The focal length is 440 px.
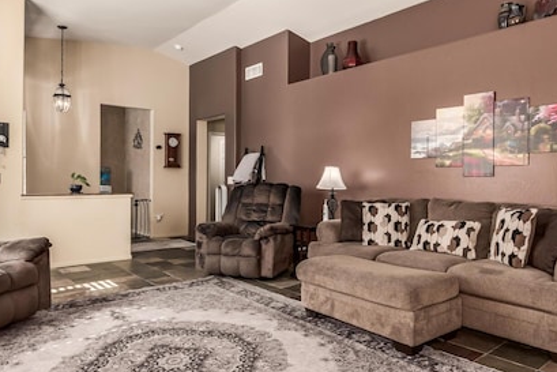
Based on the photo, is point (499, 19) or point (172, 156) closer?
point (499, 19)

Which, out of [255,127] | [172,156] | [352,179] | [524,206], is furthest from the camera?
[172,156]

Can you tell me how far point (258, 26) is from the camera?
6268 mm

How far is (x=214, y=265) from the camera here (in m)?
5.03

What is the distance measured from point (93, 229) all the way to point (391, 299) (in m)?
4.59

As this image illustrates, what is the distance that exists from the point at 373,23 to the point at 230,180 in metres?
3.20

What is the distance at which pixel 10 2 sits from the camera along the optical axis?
5437 millimetres

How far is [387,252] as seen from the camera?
12.3 ft

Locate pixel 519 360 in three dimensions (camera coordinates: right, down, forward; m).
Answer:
(1.50, 1.08, 2.62)

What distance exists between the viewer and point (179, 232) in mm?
8427

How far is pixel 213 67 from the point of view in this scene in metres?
7.72

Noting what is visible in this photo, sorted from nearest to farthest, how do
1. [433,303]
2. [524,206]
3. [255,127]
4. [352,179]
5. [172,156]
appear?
[433,303], [524,206], [352,179], [255,127], [172,156]

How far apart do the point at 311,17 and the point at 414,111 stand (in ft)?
6.90

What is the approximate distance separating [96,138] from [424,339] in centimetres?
656

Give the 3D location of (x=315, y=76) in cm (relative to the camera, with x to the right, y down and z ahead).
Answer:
(53, -155, 612)

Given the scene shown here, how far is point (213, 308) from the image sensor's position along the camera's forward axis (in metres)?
3.79

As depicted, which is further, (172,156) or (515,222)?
(172,156)

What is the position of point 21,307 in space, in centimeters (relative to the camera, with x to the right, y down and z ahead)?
(-190, 89, 341)

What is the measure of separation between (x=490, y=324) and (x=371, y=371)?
3.29 ft

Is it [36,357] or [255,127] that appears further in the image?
[255,127]

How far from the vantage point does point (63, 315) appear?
370 centimetres

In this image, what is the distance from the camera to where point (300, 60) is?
627cm

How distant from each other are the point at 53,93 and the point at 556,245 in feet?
23.7
